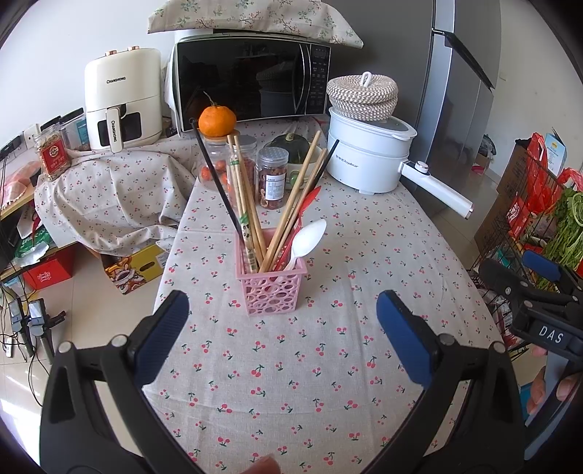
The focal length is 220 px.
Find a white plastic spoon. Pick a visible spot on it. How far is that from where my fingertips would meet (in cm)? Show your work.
Where the fingertips would meet: at (281, 287), depth ≈ 13.1 cm
White plastic spoon: at (308, 237), depth ≈ 24.0 cm
Forward = object depth - fingertip depth = 24.0 - 13.1 = 10.9 cm
Right of the fingertips ≈ 2.9 cm
Down from the fingertips ≈ -2.6 cm
Total distance = √(forward² + right² + down²) = √(10.9² + 2.9² + (-2.6)²) = 11.6 cm
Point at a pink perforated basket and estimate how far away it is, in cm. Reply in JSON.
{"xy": [270, 290], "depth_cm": 25.8}
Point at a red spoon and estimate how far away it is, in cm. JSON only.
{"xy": [311, 196], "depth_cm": 25.2}
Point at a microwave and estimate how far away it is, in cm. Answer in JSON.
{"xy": [251, 80], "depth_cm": 49.3}
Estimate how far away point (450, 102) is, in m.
0.448
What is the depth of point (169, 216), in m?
0.601
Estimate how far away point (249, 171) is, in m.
0.406
